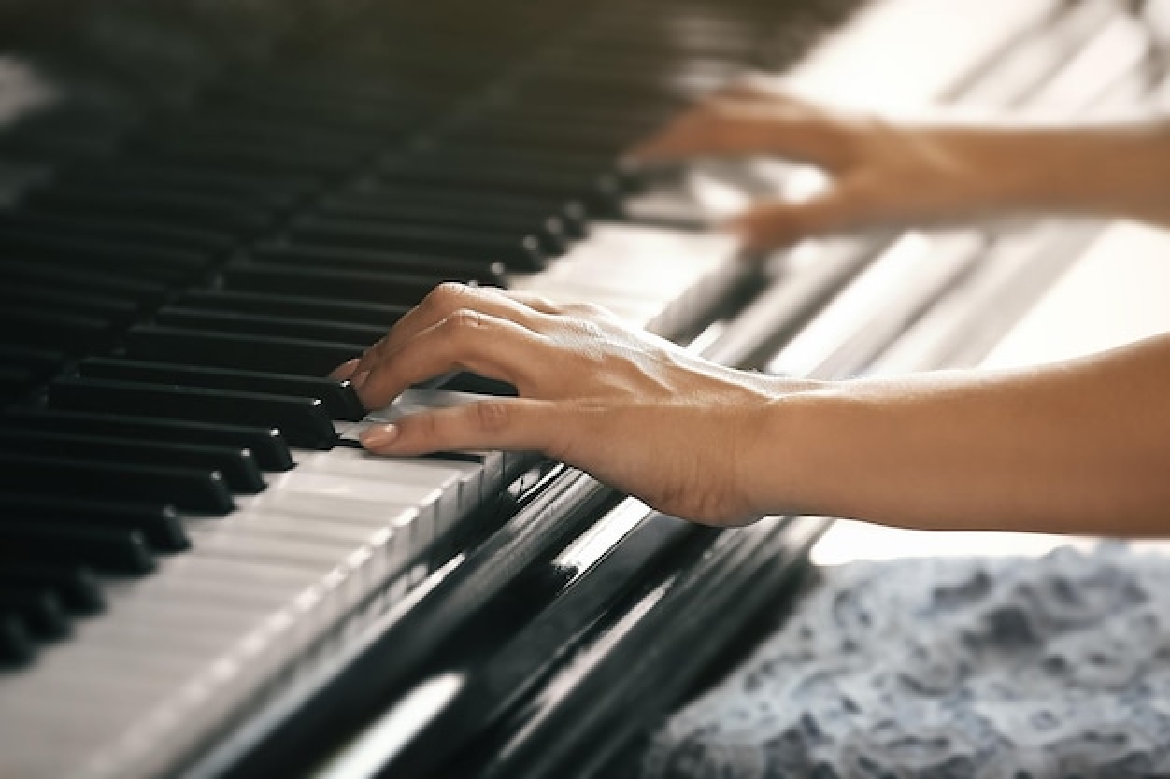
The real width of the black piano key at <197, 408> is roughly 0.9 cm.
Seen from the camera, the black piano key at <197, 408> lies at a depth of 89.4 cm.
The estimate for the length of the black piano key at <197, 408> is 8.8 cm.
